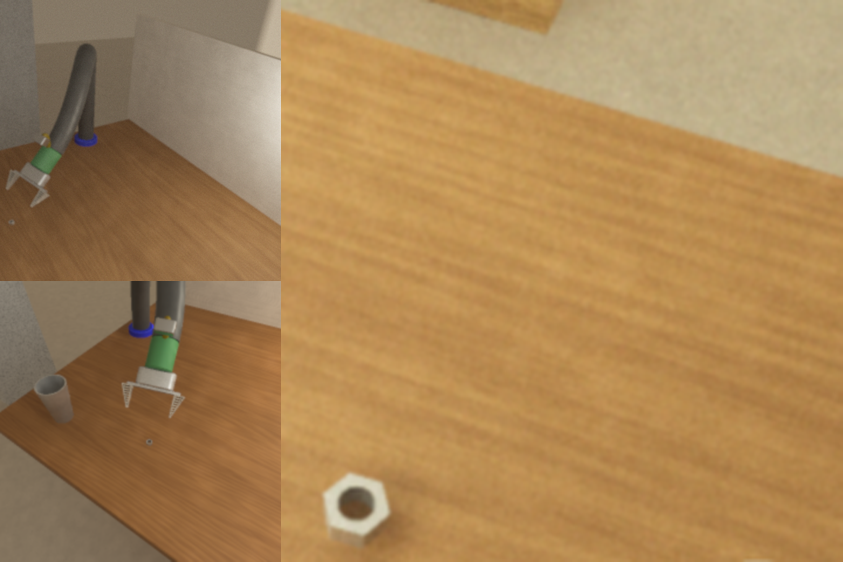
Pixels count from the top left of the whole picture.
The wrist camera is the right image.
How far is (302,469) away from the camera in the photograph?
0.745 ft

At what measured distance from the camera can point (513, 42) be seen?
1646 mm

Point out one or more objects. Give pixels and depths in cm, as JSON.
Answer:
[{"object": "nut", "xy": [354, 493], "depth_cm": 22.2}]

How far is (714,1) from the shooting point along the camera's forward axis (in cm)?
183.1

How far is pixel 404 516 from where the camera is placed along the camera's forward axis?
0.23m

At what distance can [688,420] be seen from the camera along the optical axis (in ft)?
0.85

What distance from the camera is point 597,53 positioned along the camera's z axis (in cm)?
166.7
